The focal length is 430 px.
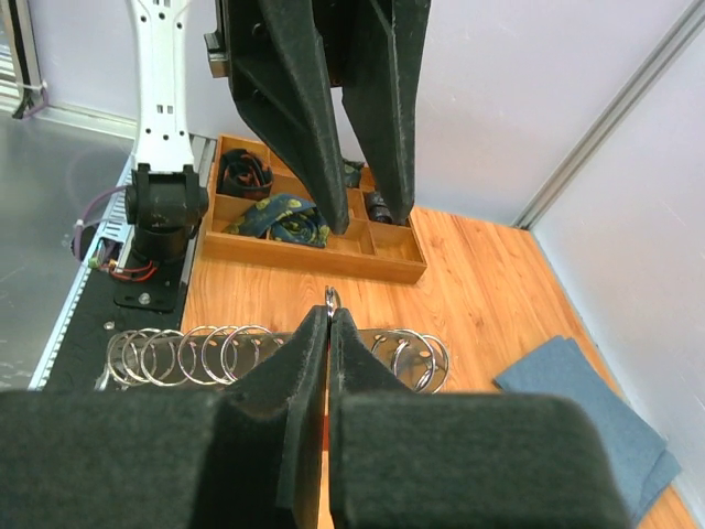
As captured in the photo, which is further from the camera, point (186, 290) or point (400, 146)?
point (186, 290)

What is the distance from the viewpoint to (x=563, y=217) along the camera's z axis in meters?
0.938

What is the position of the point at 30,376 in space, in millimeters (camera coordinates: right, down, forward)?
(-325, 117, 433)

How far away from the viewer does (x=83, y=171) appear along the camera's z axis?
0.652 m

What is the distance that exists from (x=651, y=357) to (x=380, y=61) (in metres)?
0.771

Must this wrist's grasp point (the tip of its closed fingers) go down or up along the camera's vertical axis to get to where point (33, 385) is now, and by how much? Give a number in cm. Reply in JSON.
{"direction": "down", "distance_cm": 10.5}

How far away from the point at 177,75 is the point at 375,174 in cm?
37.4

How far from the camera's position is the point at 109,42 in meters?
0.672

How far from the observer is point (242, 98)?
0.606 feet

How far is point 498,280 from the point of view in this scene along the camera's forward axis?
0.821 metres

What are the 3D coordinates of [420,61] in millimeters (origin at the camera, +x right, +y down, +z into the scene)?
(26, -73, 156)

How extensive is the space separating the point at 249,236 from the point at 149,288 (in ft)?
0.505

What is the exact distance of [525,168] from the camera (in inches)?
36.65

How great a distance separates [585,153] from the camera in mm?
891

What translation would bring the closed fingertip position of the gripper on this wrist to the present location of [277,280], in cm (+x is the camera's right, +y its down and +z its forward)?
(-10.0, 0.8, 48.5)

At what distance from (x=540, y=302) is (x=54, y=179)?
846 mm

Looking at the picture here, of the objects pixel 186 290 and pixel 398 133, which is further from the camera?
pixel 186 290

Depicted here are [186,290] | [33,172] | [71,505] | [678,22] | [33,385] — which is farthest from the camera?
[678,22]

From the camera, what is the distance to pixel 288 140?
18.1 cm

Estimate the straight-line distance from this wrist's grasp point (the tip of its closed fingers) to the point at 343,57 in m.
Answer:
0.116

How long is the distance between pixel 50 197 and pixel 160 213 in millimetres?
238

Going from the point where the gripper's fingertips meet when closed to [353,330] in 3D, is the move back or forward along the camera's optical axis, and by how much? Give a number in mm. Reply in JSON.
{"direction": "back", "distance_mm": 28}

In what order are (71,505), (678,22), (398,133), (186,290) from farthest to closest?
(678,22), (186,290), (398,133), (71,505)

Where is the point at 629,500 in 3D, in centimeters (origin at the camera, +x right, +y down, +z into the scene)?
(35.4, 30.1, 53.4)

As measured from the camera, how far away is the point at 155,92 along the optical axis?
451mm

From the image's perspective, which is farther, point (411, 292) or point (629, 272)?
point (629, 272)

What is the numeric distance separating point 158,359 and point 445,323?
0.429 m
